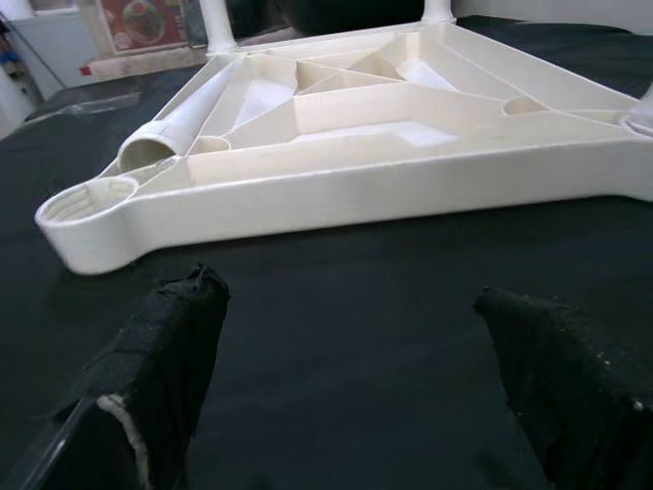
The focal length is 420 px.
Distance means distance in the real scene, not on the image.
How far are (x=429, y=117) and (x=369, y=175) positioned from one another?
0.151 meters

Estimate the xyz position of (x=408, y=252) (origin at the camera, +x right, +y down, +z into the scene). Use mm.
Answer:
(37, 3, 195)

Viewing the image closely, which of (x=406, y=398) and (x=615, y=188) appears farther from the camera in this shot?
(x=615, y=188)

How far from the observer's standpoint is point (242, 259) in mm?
206

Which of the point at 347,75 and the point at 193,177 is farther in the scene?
the point at 347,75

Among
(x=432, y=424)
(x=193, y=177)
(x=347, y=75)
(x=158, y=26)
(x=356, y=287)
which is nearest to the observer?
(x=432, y=424)

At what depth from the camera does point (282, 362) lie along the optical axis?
0.150 meters

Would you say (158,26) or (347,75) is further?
(158,26)

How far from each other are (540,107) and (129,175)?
24.9 centimetres

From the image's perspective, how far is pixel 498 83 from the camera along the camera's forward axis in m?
0.320

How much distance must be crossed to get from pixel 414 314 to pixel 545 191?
4.10 inches

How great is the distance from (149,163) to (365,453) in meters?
0.223

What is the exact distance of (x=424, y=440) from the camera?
12.1 centimetres

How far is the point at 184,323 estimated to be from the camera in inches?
3.02

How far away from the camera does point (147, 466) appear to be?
6.4cm

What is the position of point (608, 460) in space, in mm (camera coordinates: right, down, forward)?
(41, 32, 61)

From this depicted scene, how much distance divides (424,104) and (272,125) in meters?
0.118

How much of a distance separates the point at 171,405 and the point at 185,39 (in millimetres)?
1087

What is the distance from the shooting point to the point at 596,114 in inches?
8.85

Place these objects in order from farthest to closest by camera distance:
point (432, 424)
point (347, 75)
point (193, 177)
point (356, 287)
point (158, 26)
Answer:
point (158, 26), point (347, 75), point (193, 177), point (356, 287), point (432, 424)

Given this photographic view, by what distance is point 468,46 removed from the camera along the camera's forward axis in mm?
433

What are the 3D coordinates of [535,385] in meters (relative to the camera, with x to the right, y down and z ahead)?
(0.040, 0.027, 0.080)

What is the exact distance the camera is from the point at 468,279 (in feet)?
0.577
